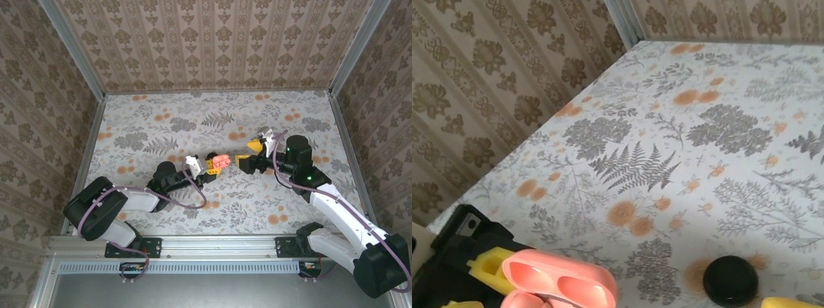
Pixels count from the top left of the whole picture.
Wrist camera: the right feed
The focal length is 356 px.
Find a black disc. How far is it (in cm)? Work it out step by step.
Pixel: (731, 282)
Edges: (702, 282), (758, 282)
Size in pixels = 758 − 702 = 56 px
Real size ≈ 4.8 cm
Distance from the camera = focal length × real size / size in pixels = 356 × 4.8 / 56 = 30.5 cm
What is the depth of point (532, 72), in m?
0.771
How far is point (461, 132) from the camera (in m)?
0.723
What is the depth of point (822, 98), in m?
0.443
